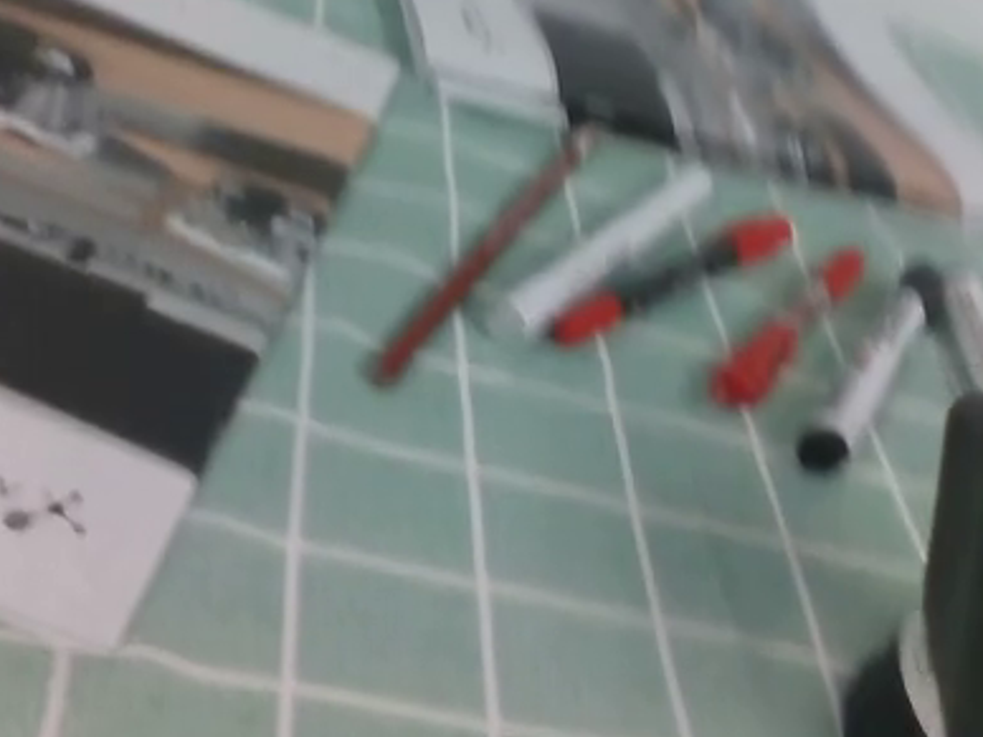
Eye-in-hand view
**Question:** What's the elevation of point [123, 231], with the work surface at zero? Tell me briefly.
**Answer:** It's 0 inches up.

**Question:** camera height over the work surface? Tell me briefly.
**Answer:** The camera is at 10 inches.

